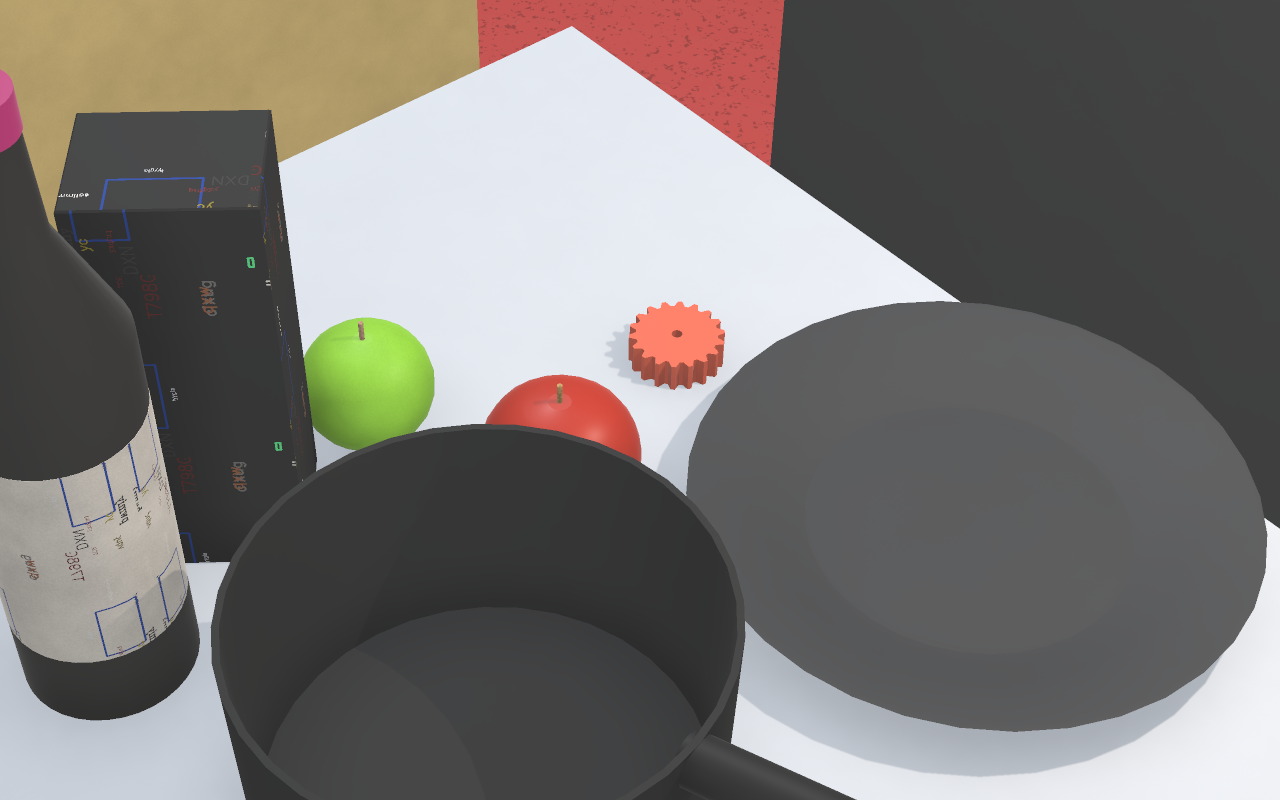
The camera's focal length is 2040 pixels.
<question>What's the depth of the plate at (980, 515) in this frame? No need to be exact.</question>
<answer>The camera sees the plate at (980, 515) at a depth of 96cm.</answer>
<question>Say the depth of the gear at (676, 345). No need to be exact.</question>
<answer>The camera is separated from the gear at (676, 345) by 102cm.</answer>
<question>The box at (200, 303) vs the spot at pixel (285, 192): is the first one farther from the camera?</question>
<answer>no</answer>
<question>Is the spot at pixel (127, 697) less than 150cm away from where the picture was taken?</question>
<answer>yes</answer>
